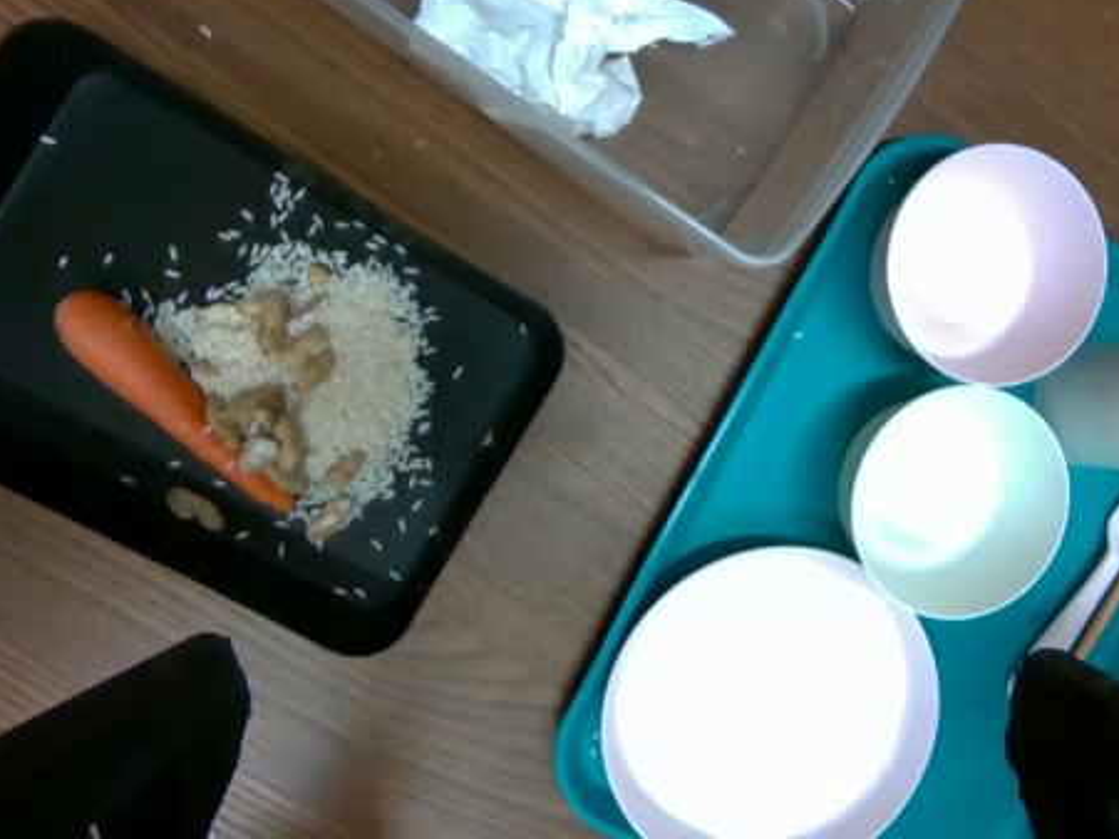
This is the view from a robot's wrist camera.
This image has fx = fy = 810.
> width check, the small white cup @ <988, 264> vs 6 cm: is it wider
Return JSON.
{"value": true}
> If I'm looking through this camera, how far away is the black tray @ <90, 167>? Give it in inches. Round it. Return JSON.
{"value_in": 15}
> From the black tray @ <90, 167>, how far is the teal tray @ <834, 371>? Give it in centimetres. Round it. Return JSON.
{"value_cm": 38}
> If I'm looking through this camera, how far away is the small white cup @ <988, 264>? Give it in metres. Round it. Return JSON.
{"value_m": 0.44}
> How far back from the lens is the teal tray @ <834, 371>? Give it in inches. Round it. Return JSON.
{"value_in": 17}
